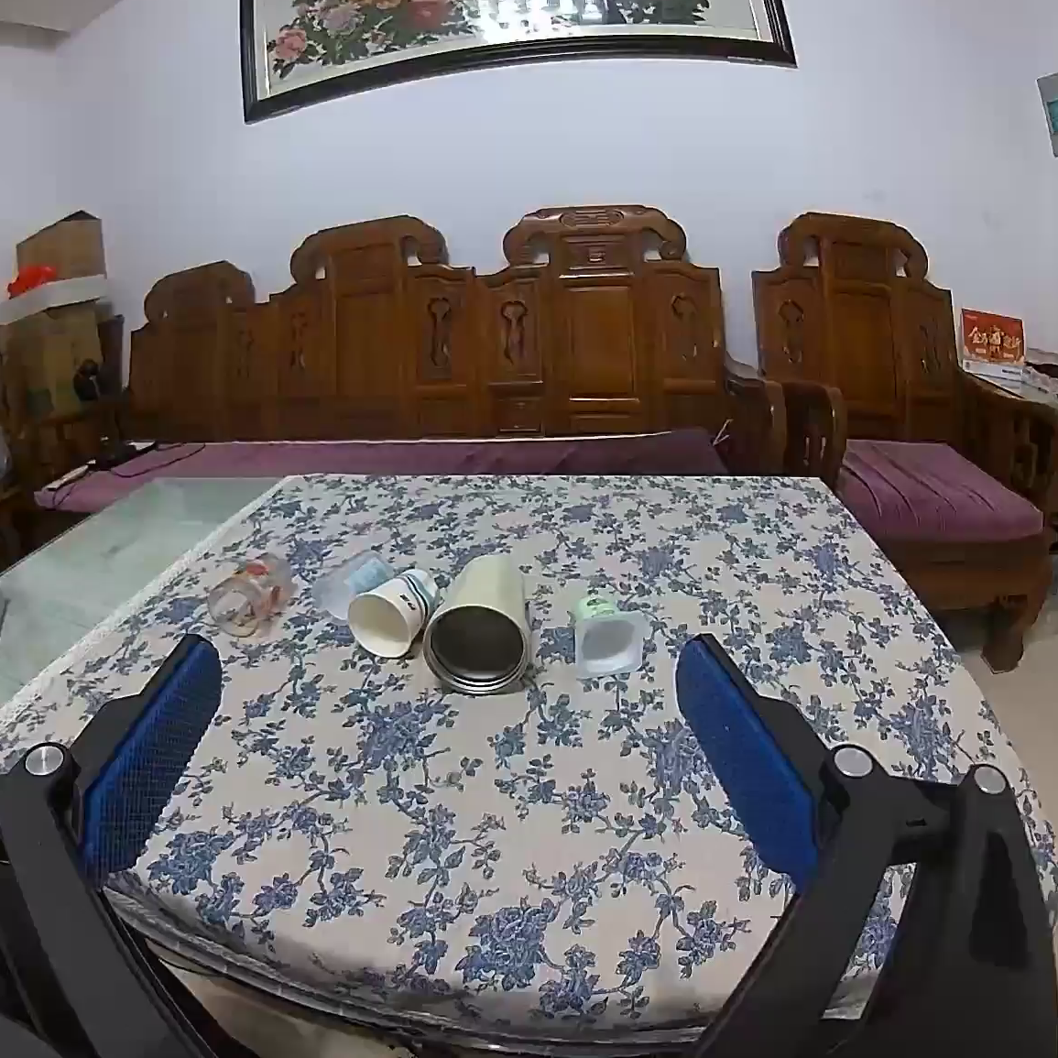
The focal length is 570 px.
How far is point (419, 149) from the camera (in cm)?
151.5
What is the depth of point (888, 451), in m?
1.131
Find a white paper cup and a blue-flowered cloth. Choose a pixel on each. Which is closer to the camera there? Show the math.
White paper cup: at (387, 617), depth ≈ 52.8 cm
Blue-flowered cloth: at (540, 861), depth ≈ 30.7 cm
Depths: 30.7 < 52.8
Closer: blue-flowered cloth
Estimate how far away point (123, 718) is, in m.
0.080
